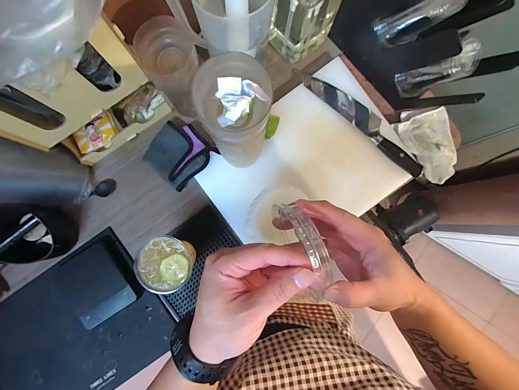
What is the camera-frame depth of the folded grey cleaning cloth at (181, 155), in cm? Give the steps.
Edges: (198, 131), (158, 174)
Physical size parallel to the image plane: about 12.5 cm
Size in pixels = sqrt((198 - 158)^2 + (174 - 131)^2) = 59 px
Focal length: about 260 px
Depth = focal length * physical size / size in pixels = 260 * 12.5 / 59 = 55.1 cm
